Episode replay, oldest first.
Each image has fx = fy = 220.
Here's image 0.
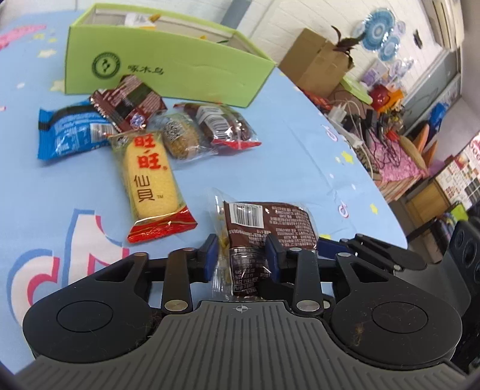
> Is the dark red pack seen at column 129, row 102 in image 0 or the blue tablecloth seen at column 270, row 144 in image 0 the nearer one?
That's the dark red pack.
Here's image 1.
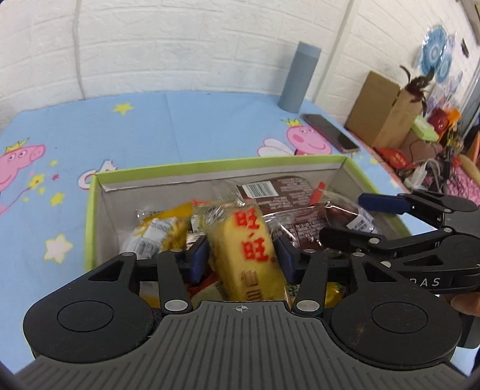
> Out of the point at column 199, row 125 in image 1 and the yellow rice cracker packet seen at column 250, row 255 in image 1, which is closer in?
The yellow rice cracker packet seen at column 250, row 255 in image 1 is nearer.
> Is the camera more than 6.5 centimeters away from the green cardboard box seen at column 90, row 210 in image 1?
yes
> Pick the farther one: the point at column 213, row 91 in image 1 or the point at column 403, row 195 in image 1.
The point at column 213, row 91 in image 1 lies farther out.
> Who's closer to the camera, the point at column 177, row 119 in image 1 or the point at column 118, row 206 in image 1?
The point at column 118, row 206 in image 1 is closest.
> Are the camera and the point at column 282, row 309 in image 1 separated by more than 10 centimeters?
no
